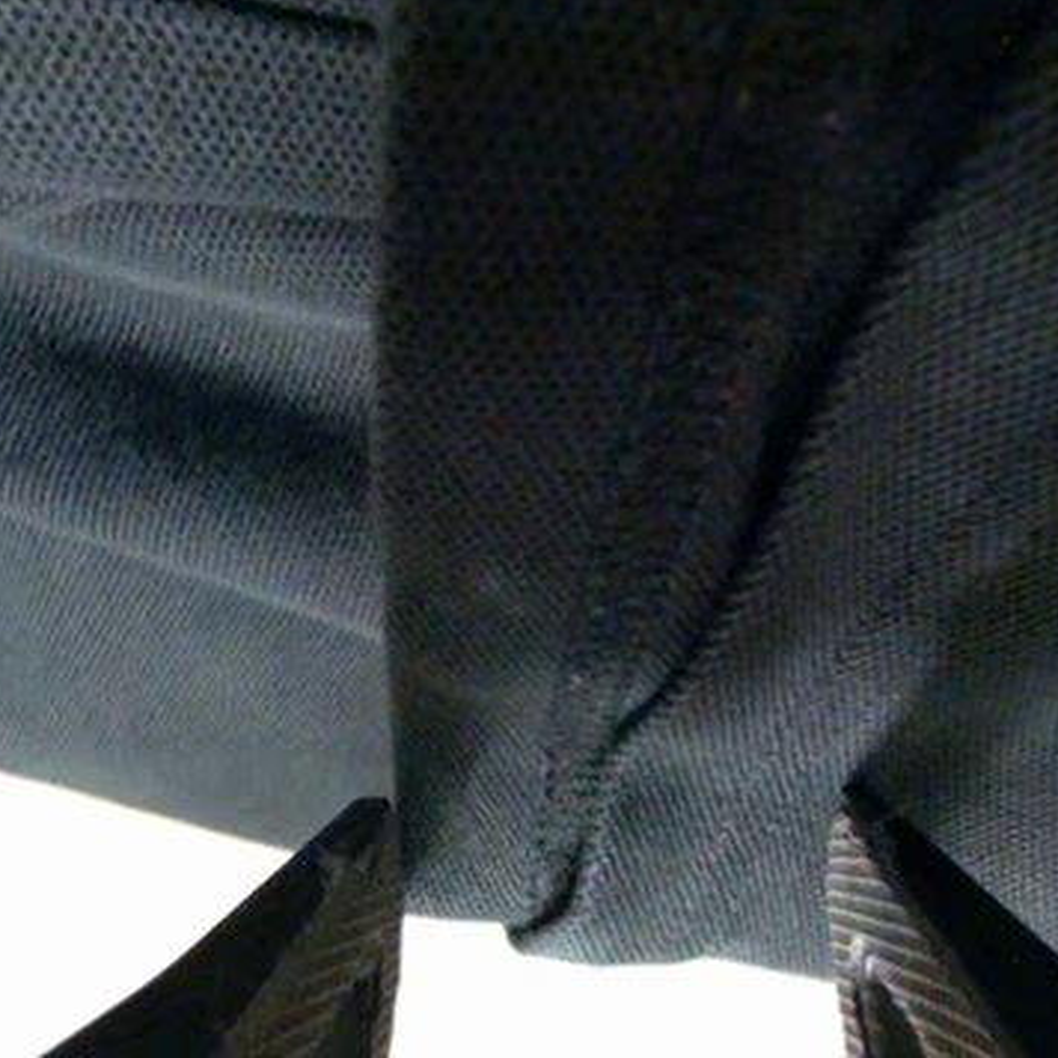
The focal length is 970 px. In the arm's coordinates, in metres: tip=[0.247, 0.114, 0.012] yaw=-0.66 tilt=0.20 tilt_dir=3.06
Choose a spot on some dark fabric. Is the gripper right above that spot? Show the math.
Dark fabric: at (774, 393)
Where the gripper would land: (621, 809)
Gap right in the image ≈ 0.011 m
Gap up in the image ≈ 0.049 m
Image right, in the arm's axes = (cos(yaw), sin(yaw)) = (cos(-0.66), sin(-0.66)) = (0.790, -0.613)
Image up, in the arm's axes = (-sin(yaw), cos(yaw)) = (0.613, 0.790)
Move = gap right × image right + gap up × image up = 0.011 × (0.790, -0.613) + 0.049 × (0.613, 0.790) = (0.039, 0.032) m
Target = tip + move = (0.247, 0.114) + (0.039, 0.032) = (0.286, 0.146) m
Distance to move = √(0.039² + 0.032²) = 0.050 m
Lined up (within 0.02 m)? 0.050 ≥ 0.02, so no
